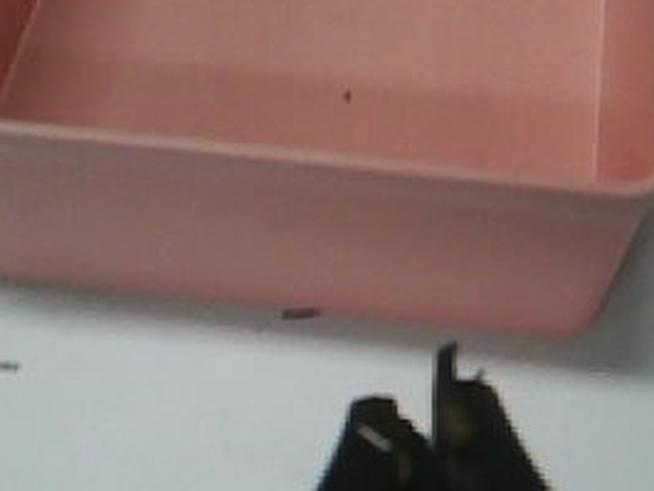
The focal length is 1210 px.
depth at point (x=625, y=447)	37.2 cm
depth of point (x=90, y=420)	38.8 cm
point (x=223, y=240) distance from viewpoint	35.7 cm
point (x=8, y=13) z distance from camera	45.1 cm
